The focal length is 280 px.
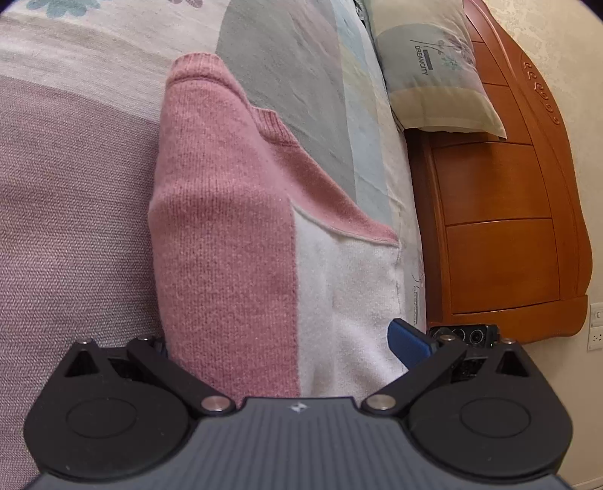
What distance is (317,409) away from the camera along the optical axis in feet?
0.205

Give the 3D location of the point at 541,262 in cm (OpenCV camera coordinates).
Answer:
(72.8, 2.4, 62.3)

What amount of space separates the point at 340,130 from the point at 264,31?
0.164 m

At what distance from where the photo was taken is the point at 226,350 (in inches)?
4.07

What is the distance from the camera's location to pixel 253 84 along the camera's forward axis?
200 millimetres

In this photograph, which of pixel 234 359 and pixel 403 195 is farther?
pixel 403 195

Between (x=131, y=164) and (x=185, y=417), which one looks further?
(x=131, y=164)

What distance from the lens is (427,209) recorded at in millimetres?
746

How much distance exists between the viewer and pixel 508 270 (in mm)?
666

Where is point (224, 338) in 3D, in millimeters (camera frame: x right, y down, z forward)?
(-29, 33, 104)

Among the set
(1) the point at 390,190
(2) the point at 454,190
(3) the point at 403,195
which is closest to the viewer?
(1) the point at 390,190

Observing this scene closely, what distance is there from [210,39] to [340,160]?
0.208m

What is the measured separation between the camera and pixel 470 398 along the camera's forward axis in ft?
0.187

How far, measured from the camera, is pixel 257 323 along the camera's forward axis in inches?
4.40

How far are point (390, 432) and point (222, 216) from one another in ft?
0.302

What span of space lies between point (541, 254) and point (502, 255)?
0.144 metres

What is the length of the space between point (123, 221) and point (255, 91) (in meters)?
0.155

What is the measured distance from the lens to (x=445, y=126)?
0.654 metres

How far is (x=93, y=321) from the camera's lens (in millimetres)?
93

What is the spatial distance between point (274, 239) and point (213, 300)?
0.037 m

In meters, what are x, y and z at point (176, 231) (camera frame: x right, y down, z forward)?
(-0.046, -0.009, 0.100)

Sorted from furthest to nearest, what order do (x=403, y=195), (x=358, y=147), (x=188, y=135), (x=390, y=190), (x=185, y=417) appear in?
(x=403, y=195)
(x=390, y=190)
(x=358, y=147)
(x=188, y=135)
(x=185, y=417)

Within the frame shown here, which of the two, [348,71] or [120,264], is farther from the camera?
[348,71]
